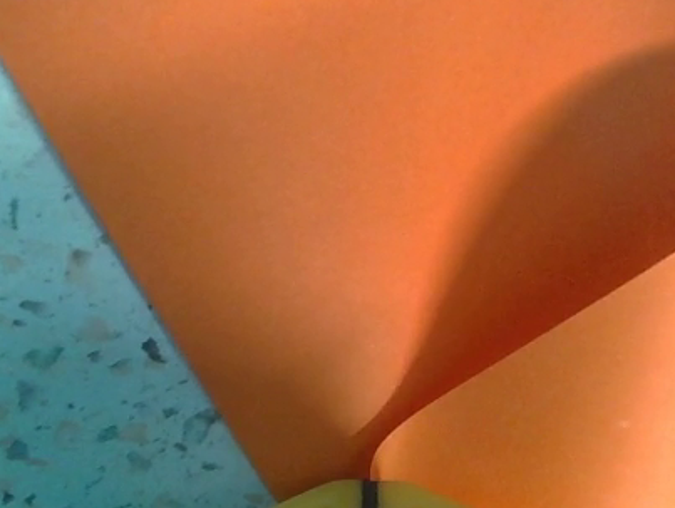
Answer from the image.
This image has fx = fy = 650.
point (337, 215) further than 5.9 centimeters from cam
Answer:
Yep.
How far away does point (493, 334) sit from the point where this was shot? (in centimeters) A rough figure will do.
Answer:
Somewhere near 10 centimeters.
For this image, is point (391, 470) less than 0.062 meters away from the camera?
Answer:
Nope.
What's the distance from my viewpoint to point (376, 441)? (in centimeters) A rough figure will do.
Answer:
Maybe 9 centimeters.
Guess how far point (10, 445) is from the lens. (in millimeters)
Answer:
Point (10, 445) sits about 81 millimeters away.
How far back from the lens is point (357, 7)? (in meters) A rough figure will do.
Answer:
Its depth is about 0.09 meters.
